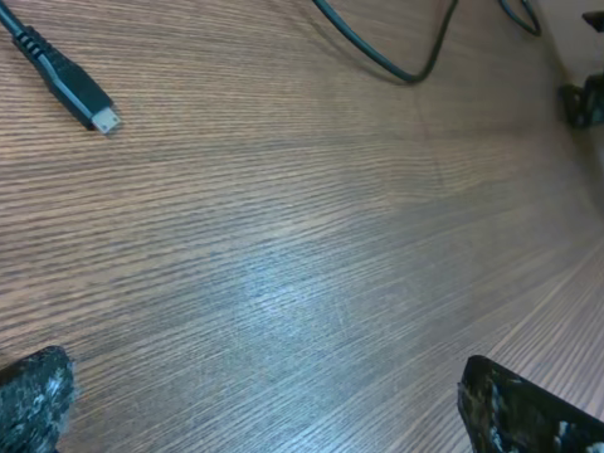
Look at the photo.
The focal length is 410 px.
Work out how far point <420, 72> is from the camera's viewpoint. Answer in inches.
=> 14 in
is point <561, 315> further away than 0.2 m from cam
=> Yes
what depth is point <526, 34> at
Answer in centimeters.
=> 57 cm
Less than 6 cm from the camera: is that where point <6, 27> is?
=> No
